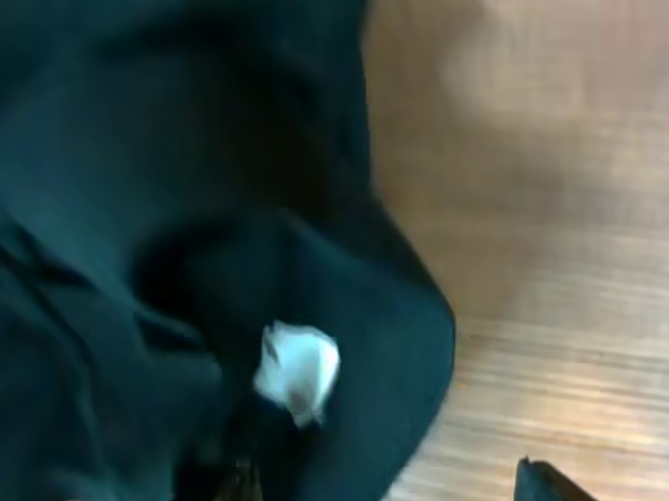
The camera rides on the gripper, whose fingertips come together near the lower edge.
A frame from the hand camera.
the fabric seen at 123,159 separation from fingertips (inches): 4.4
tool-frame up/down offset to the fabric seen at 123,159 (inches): up 1.7
